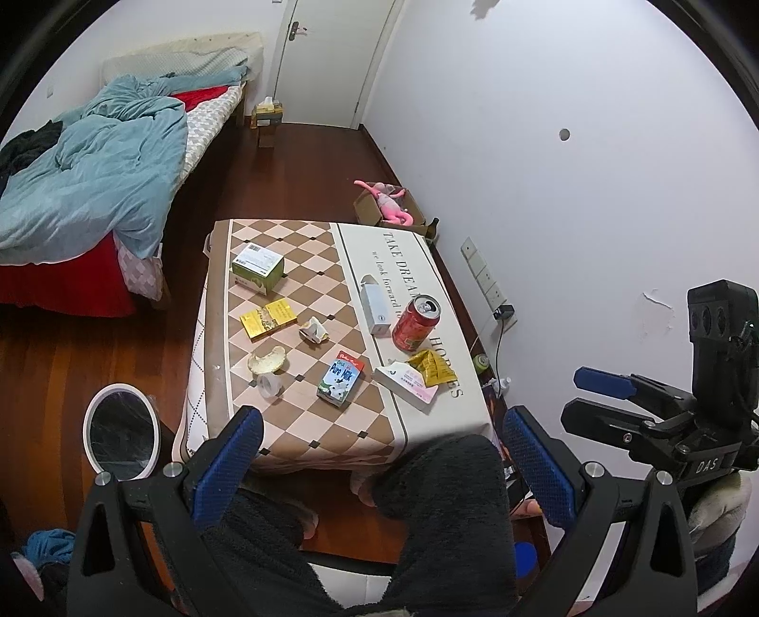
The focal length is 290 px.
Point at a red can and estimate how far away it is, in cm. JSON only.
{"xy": [420, 315], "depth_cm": 51.8}
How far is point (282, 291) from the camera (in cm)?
59.7
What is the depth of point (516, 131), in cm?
86.7
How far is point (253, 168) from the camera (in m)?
1.606
